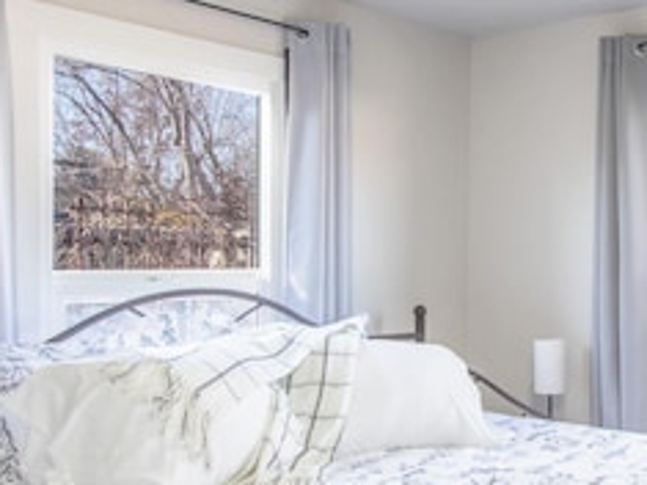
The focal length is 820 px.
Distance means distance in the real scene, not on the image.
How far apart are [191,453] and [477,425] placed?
972 mm

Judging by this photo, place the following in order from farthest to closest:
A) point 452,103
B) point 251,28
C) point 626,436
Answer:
point 452,103
point 251,28
point 626,436

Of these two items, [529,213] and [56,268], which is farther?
[529,213]

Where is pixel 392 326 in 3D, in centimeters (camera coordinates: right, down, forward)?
(32, 38, 370)

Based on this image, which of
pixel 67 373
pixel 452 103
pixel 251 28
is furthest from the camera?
pixel 452 103

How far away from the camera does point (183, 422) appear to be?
2160 millimetres

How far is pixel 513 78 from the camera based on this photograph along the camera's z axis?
3.83 m

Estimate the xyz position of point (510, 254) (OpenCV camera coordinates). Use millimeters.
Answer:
(890, 58, 3800)

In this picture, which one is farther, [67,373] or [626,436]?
[626,436]

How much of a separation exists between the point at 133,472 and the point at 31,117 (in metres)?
1.24

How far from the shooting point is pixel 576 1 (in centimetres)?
333

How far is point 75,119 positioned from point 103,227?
1.14 feet

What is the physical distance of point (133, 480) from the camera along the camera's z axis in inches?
81.6

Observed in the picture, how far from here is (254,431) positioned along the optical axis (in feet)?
7.45

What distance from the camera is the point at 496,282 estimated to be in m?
3.86

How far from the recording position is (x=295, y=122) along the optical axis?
10.8ft

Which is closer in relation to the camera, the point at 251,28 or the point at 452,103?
the point at 251,28

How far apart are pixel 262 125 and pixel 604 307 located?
1544 mm

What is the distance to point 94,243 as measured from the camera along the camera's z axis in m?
2.91

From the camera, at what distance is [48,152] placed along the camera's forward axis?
283cm

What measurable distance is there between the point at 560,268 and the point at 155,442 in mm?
2097

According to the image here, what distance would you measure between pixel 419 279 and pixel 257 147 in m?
0.99

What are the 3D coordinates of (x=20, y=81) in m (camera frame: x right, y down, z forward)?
(-0.86, -0.47, 2.78)
